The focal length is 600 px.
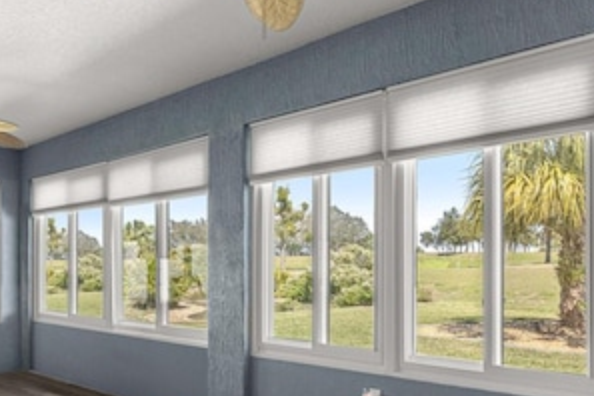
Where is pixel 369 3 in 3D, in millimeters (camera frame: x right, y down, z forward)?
(403, -1068, 3492)

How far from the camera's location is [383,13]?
3639mm

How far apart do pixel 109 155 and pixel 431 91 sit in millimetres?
3657

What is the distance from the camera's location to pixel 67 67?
14.9 ft

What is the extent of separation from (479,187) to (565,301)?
0.75 meters

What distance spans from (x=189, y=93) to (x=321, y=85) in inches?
59.8

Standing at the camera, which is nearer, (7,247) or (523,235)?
(523,235)

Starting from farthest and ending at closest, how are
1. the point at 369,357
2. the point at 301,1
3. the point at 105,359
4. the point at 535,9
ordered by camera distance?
1. the point at 105,359
2. the point at 369,357
3. the point at 535,9
4. the point at 301,1

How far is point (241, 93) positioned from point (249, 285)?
1.44 metres

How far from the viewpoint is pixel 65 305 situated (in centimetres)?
663

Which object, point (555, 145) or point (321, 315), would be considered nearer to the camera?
point (555, 145)

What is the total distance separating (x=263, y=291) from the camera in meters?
4.38

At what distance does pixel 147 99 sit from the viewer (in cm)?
542

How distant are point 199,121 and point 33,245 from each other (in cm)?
340

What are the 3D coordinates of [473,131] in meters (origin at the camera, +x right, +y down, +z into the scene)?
(0.92, -0.34, 3.20)

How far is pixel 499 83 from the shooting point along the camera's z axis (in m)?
3.14

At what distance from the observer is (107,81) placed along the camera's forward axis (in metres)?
4.88

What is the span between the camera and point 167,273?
5.33 meters

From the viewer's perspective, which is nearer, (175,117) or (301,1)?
(301,1)

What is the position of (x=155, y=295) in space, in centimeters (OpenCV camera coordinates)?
(-131, 91, 544)

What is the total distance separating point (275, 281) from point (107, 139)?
2.66 m

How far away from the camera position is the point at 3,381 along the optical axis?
6.36 meters

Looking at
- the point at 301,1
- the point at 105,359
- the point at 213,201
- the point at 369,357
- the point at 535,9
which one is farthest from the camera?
the point at 105,359
